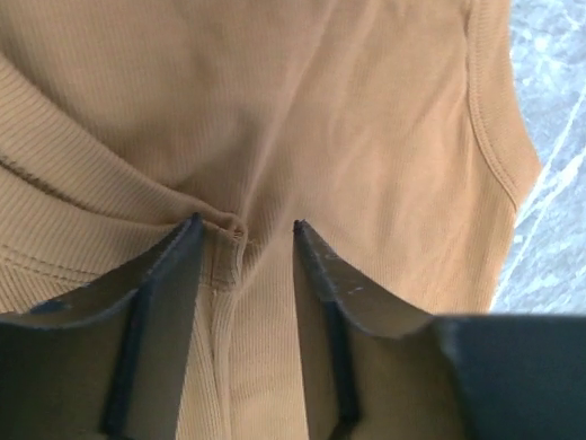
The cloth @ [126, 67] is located 64 mm from the end effector's fingertips.
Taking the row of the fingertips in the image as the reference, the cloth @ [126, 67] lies above it.
